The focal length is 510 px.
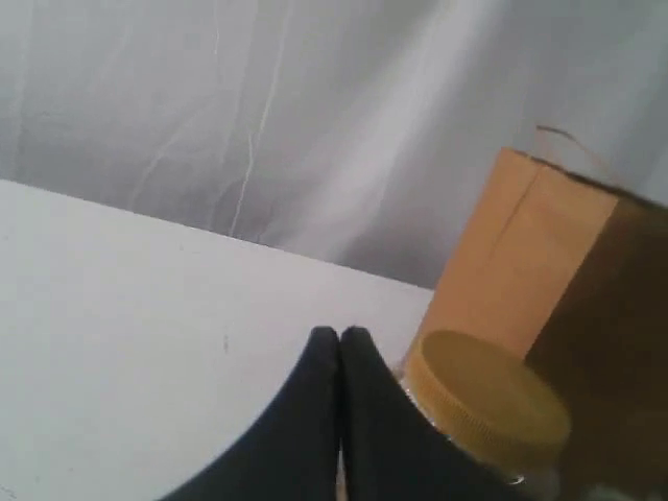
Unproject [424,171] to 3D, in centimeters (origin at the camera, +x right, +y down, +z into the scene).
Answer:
(14.7, -8.9, 82.5)

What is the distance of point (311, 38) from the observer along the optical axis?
727 millimetres

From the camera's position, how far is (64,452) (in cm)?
32.7

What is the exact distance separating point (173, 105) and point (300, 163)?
19.9cm

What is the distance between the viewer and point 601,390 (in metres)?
0.378

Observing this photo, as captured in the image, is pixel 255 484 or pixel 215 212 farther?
pixel 215 212

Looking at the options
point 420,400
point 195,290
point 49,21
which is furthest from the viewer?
point 49,21

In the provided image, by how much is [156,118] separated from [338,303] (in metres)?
0.368

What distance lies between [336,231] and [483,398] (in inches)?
23.43

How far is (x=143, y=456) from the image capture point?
0.347m

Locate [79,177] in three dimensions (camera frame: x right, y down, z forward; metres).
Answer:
(-0.366, -0.071, 0.749)

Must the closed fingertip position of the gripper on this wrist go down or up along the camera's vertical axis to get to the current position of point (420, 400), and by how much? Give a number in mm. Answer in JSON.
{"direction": "down", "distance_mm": 52}

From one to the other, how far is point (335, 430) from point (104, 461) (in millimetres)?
312

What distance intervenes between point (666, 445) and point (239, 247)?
53.2 centimetres

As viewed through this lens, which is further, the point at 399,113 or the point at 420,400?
the point at 399,113

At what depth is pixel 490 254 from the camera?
397 millimetres

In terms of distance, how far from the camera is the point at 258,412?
0.426m

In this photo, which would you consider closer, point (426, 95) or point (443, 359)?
point (443, 359)

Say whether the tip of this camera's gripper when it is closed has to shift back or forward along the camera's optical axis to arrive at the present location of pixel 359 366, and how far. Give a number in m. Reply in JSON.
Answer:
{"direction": "back", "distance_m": 0.024}

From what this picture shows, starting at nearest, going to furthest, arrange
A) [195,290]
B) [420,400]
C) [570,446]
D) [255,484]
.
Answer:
[255,484] → [420,400] → [570,446] → [195,290]

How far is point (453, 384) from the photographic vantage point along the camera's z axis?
10.02 inches

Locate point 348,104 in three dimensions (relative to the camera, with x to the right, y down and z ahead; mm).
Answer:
(23, -183, 769)

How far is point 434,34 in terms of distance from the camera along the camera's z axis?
749mm

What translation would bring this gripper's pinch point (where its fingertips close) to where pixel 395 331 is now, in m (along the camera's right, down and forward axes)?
(0.079, 0.103, 0.545)

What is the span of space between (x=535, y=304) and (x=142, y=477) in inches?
11.08

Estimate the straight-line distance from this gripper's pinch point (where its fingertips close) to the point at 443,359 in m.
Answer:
0.171

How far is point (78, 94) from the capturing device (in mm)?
709
